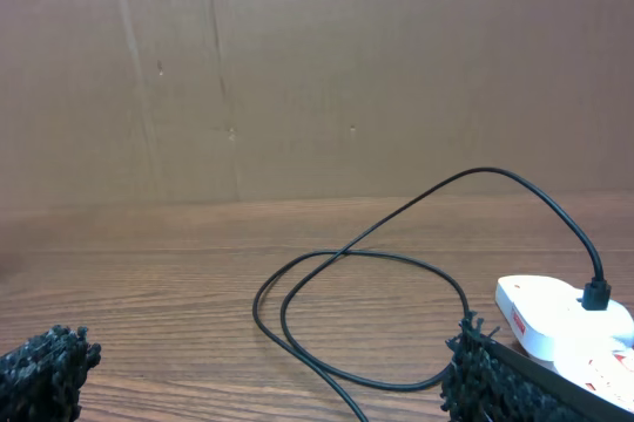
the socket at (557, 322) depth along approach from the fingertips: 6 inches
L/R of the socket at (557, 322) w.r.t. gripper: right
